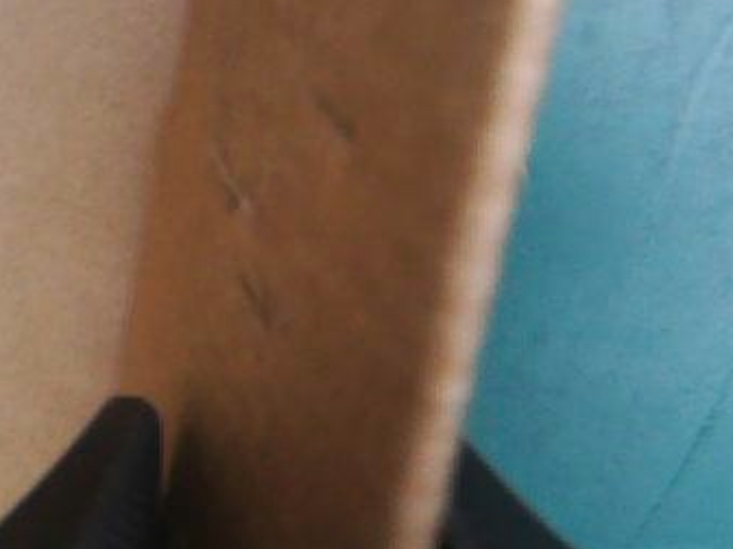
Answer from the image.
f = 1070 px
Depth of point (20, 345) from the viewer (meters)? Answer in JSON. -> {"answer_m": 0.181}
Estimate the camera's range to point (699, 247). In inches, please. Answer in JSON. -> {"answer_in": 6.9}
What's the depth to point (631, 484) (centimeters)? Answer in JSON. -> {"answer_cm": 18.8}
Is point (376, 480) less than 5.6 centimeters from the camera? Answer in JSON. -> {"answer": false}
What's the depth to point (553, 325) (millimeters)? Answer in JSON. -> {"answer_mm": 180}
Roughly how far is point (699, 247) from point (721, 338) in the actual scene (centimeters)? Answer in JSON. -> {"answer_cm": 1.6}
